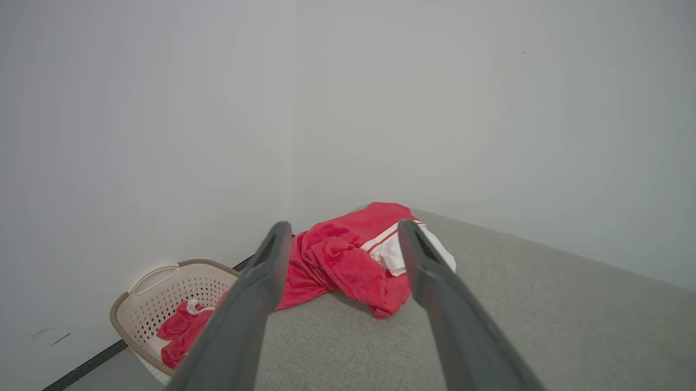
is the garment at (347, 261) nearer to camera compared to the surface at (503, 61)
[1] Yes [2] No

1

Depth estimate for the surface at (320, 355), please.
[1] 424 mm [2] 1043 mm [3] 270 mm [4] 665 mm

3

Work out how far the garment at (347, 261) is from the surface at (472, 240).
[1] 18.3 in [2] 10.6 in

2

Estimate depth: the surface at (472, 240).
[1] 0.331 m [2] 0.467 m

2

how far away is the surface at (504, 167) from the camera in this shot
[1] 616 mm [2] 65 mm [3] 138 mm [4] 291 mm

1

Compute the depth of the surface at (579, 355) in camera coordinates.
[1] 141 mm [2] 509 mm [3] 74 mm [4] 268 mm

4

